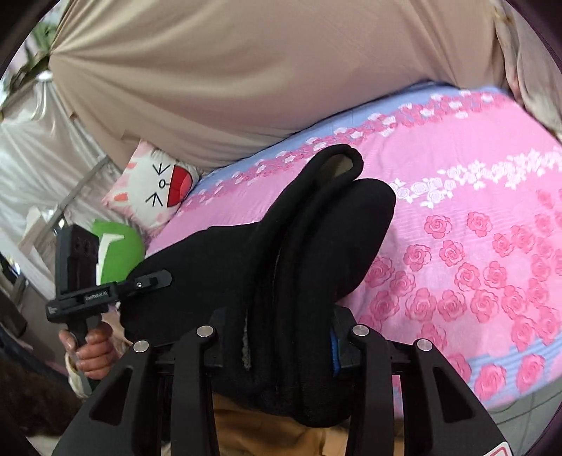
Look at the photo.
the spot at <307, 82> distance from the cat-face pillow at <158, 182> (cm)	70.6
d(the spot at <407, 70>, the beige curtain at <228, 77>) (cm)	48.0
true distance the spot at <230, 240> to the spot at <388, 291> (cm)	18.2
